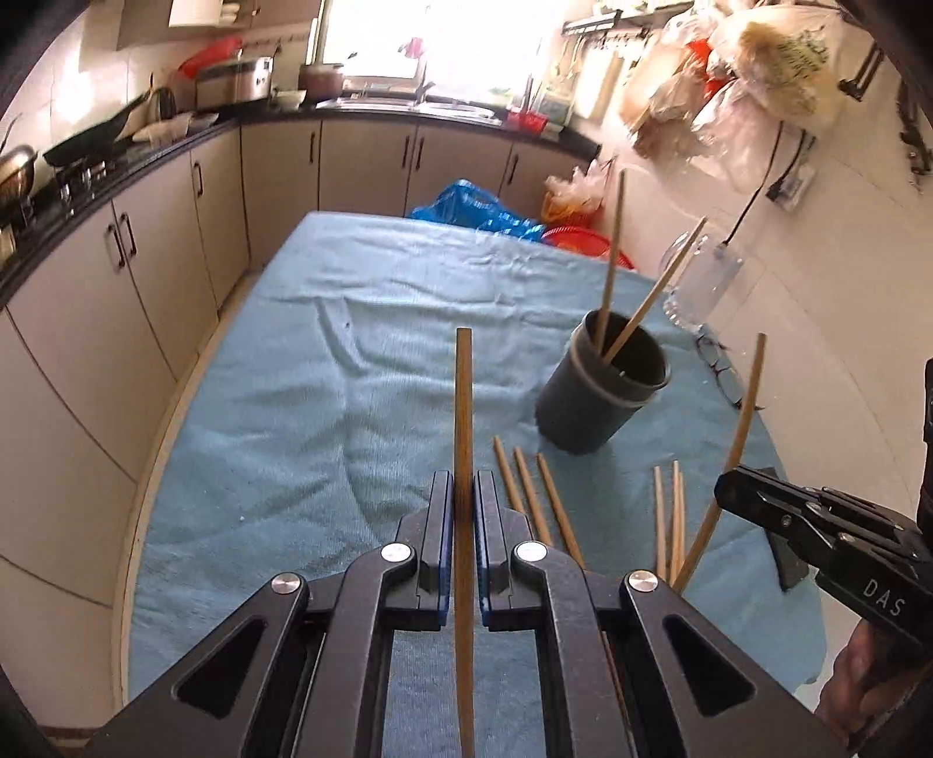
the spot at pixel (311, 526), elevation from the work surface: 0 mm
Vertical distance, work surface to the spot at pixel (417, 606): 151 mm
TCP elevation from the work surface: 115 mm
